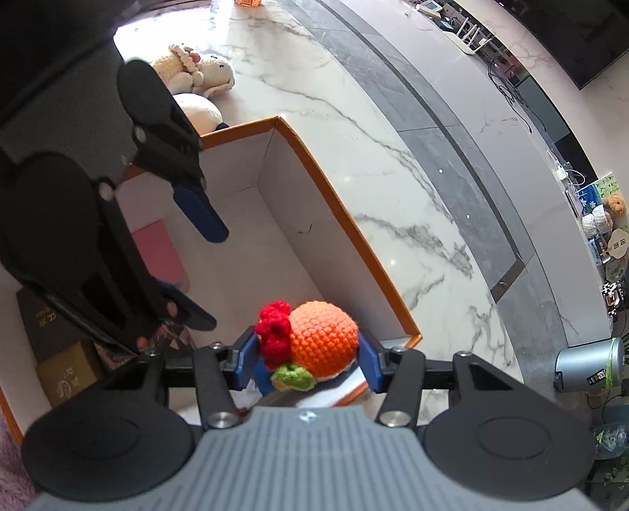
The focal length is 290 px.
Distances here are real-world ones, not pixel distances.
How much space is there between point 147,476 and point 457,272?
435mm

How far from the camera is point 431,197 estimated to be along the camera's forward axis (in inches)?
16.88

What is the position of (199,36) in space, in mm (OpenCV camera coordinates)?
(-204, -389, 351)

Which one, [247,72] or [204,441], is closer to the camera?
[204,441]

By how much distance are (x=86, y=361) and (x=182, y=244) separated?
14.2 cm

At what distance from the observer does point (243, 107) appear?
0.34 metres

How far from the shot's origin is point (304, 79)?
1.322 feet

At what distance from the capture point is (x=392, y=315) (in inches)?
8.56

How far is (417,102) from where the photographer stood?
1.35 metres

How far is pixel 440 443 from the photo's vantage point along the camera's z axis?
0.151 ft

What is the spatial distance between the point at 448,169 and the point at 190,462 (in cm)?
140.4

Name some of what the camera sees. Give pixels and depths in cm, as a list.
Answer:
- marble table (354, 118): 41.5 cm
- open box (334, 204): 23.0 cm
- crocheted orange toy (324, 338): 11.8 cm

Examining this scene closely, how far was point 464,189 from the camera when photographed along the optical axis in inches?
47.38

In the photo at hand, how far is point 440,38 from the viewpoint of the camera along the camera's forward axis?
1298 mm

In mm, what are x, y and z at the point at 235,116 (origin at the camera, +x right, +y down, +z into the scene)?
(-108, -193, 330)

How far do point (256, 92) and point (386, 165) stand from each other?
217 mm

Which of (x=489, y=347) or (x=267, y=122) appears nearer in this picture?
(x=267, y=122)

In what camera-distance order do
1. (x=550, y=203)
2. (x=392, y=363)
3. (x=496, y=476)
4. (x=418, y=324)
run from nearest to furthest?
(x=496, y=476) < (x=392, y=363) < (x=418, y=324) < (x=550, y=203)
